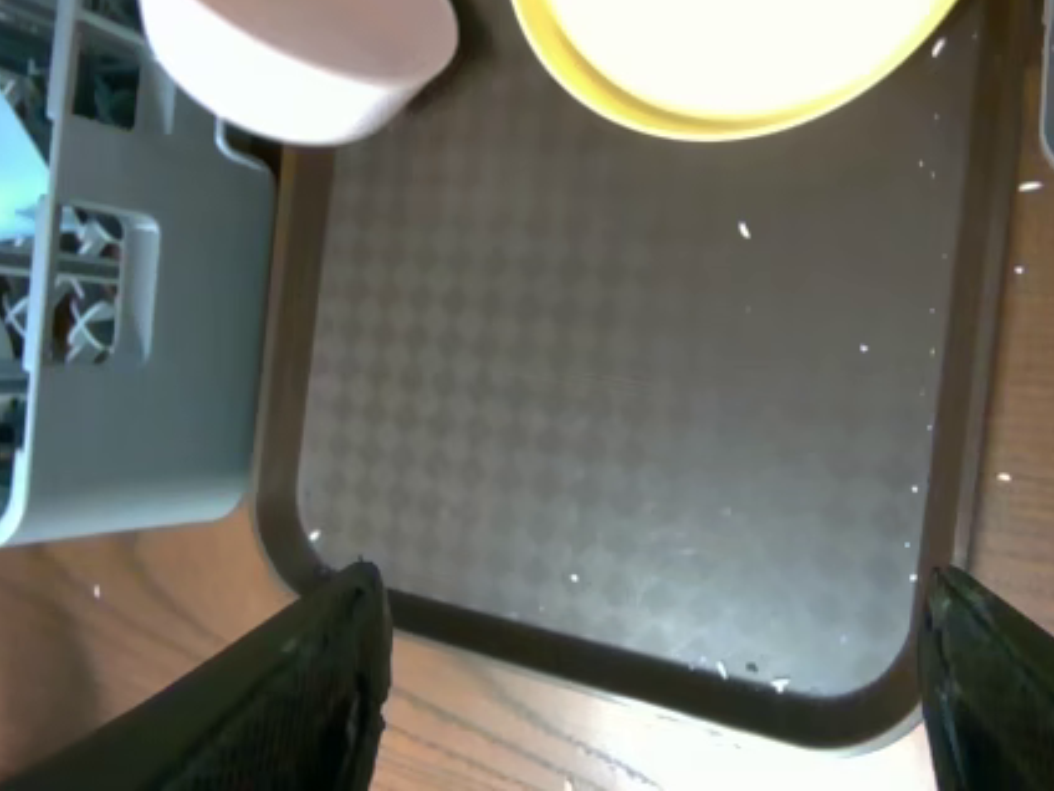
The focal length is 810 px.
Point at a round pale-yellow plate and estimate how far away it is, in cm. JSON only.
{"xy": [719, 11], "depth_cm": 30.7}
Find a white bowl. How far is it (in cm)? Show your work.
Pixel: (299, 23)
Edge pixels: (145, 19), (456, 19)
Apparent span = 456 − 145 = 311 px
Physical span ≈ 11.5 cm
Distance = focal length × physical span / apparent span = 810 × 11.5 / 311 = 30.0 cm
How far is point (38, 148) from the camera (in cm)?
33.3
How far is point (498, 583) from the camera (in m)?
0.34
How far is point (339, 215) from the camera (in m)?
0.37
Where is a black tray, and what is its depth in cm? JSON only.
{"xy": [642, 404], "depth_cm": 31.6}
